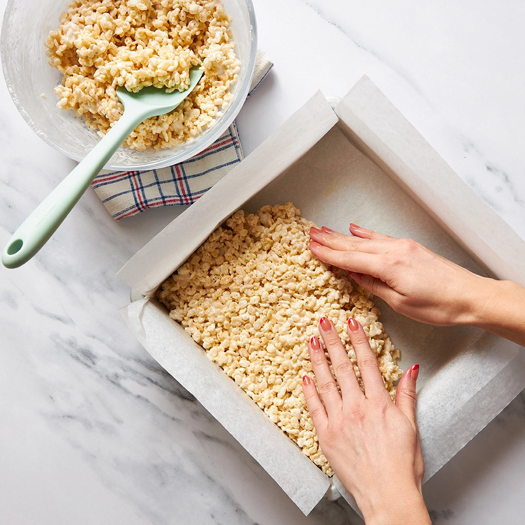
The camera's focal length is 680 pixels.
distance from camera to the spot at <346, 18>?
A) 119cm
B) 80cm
B
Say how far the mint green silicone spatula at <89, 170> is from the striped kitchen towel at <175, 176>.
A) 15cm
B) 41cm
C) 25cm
A
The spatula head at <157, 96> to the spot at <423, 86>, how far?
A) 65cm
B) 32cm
B
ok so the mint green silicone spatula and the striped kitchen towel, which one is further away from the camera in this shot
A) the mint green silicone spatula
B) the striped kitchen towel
B
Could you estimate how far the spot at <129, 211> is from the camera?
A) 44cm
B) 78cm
B
